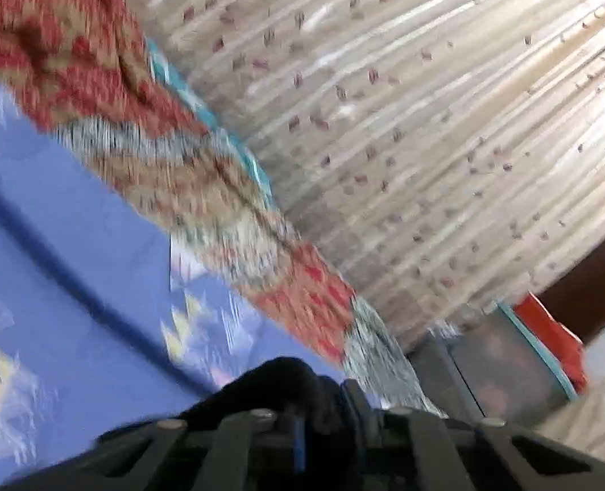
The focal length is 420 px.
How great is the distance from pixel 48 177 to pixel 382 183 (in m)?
1.037

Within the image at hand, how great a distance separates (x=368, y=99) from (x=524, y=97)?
551mm

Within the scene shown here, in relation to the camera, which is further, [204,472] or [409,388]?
[409,388]

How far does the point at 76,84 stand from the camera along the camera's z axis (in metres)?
0.672

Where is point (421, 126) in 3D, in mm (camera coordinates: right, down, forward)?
(374, -390, 1296)

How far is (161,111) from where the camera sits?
96.4 centimetres

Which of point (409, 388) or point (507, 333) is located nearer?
point (409, 388)

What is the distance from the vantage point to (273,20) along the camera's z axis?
1.135 meters

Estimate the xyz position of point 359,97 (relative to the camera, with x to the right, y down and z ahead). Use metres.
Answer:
(0.167, -0.460, 1.251)

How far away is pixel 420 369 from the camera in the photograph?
1.446 m

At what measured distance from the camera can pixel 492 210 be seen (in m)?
1.405

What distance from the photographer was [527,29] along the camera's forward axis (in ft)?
3.836

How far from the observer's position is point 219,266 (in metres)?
0.722

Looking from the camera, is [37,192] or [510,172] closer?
[37,192]

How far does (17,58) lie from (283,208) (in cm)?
93.9

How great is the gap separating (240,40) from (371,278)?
91.3cm

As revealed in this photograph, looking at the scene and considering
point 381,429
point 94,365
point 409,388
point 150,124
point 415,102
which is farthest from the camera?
point 415,102

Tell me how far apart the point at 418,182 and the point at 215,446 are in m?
1.370

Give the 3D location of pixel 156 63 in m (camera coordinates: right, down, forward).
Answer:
(-0.412, -0.518, 1.068)

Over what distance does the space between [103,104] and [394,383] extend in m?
0.916

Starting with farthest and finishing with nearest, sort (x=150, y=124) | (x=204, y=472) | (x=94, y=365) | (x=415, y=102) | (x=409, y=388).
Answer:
1. (x=415, y=102)
2. (x=409, y=388)
3. (x=150, y=124)
4. (x=94, y=365)
5. (x=204, y=472)

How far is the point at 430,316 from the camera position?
155.1cm

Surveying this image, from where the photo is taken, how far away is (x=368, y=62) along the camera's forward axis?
3.964ft
